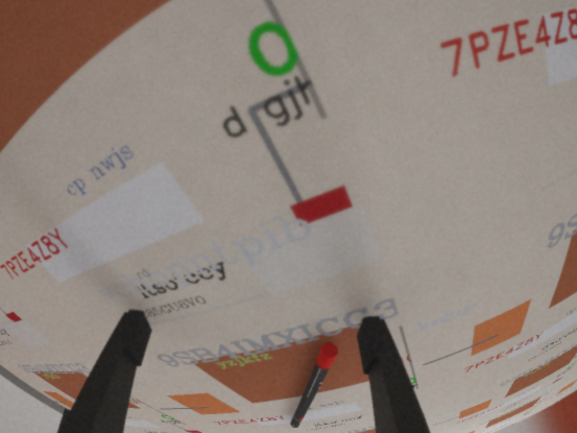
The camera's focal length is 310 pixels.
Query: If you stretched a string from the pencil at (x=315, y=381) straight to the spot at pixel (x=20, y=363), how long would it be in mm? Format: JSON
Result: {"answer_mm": 278}
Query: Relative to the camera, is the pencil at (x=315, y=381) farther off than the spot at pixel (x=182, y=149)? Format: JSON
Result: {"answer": true}
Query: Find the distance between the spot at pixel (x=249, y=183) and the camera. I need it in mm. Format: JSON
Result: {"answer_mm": 90}
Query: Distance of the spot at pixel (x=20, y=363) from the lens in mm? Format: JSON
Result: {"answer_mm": 196}
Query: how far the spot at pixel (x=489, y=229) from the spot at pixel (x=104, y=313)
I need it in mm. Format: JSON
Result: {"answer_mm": 175}
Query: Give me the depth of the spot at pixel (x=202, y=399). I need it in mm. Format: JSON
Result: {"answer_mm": 193}
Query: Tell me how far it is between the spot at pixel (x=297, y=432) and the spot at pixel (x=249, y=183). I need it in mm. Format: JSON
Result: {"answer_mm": 271}
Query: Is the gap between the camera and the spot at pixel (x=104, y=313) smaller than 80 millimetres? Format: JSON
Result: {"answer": false}
